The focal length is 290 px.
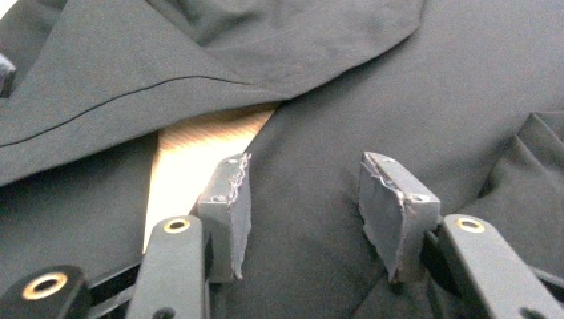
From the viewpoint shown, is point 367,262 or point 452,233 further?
point 367,262

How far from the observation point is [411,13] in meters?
0.179

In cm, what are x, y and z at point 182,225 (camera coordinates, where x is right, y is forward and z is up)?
(-2.3, 6.8, -1.6)

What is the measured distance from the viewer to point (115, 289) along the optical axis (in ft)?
0.201

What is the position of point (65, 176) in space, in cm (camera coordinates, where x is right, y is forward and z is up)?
(-8.1, 10.8, -0.6)

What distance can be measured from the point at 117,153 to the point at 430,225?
0.117m

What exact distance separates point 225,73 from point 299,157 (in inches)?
2.24

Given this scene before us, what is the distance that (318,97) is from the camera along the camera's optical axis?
0.149 m

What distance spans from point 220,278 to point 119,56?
108 millimetres

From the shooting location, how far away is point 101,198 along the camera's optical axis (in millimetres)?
104

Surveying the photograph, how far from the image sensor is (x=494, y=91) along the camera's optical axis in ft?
0.506

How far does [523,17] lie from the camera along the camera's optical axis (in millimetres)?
183

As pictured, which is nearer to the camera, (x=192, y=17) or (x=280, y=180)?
(x=280, y=180)

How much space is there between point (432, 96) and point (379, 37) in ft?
0.153

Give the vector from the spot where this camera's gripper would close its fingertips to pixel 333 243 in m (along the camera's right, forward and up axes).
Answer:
(0.009, -0.013, -0.023)

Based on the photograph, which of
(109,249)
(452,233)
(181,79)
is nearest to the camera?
(452,233)

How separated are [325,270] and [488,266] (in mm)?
51

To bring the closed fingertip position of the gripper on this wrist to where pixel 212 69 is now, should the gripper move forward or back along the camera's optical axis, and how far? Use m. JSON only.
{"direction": "forward", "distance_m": 0.028}

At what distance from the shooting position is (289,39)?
0.165m

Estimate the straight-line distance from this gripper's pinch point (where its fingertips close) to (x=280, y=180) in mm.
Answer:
11

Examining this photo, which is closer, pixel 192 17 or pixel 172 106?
pixel 172 106

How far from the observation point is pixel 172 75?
13.0cm

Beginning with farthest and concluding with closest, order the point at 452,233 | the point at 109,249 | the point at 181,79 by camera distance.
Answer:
the point at 181,79
the point at 109,249
the point at 452,233

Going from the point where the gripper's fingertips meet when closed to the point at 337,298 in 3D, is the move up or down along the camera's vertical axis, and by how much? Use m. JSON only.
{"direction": "down", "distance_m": 0.039}

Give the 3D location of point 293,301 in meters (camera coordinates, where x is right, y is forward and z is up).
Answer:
(0.004, 0.093, -0.046)

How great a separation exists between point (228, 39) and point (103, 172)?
9.8cm

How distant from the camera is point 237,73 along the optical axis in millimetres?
148
